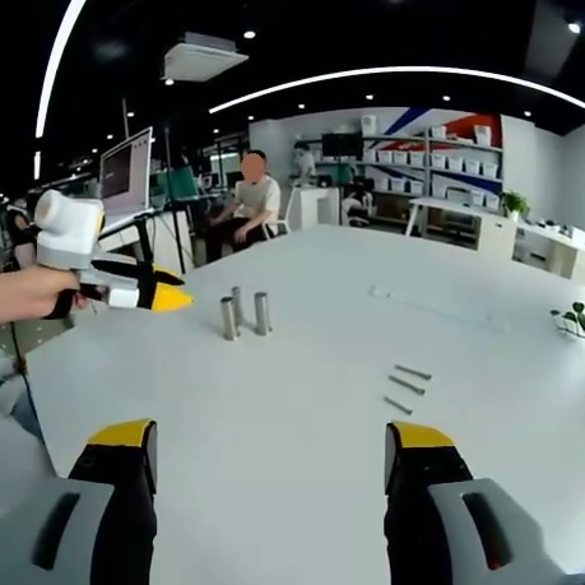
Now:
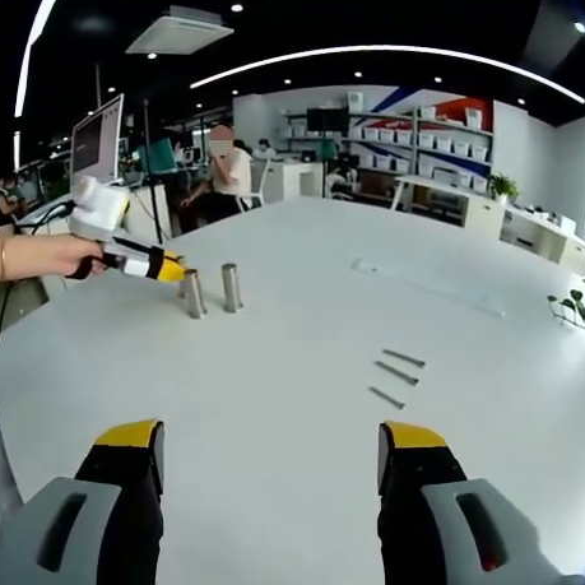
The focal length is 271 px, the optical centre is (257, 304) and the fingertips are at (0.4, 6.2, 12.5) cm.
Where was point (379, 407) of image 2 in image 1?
[388, 415]
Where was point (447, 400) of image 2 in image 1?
[451, 408]
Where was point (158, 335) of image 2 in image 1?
[192, 356]
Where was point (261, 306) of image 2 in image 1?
[287, 330]
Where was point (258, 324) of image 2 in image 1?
[283, 346]
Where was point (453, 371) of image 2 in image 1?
[462, 386]
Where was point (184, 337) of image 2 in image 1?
[216, 357]
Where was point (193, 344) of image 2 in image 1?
[224, 364]
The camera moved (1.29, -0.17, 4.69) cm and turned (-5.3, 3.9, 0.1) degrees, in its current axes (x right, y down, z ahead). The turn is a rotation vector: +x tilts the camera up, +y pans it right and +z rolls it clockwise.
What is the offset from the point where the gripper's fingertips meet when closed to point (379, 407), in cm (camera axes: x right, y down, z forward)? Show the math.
Same point in image 1: (388, 415)
Lens distortion: too large to triangulate
Depth by eye ≈ 21.9 cm
Right of the camera ≈ 11.2 cm
Down from the camera ≈ 9.4 cm
Offset = (right, down, depth) - fingertips = (11.2, 9.4, 21.9) - (0.4, 6.2, 12.5) = (10.8, 3.2, 9.4) cm
Would closing now pinch that exact spot? no
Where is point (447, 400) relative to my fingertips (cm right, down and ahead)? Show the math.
Same point in image 1: (451, 408)
Lens distortion: too large to triangulate
Depth by eye ≈ 20.9 cm
Right of the camera ≈ 19.0 cm
Down from the camera ≈ 9.6 cm
Offset = (right, down, depth) - fingertips = (19.0, 9.6, 20.9) - (0.4, 6.2, 12.5) = (18.6, 3.4, 8.4) cm
Would closing now pinch that exact spot? no
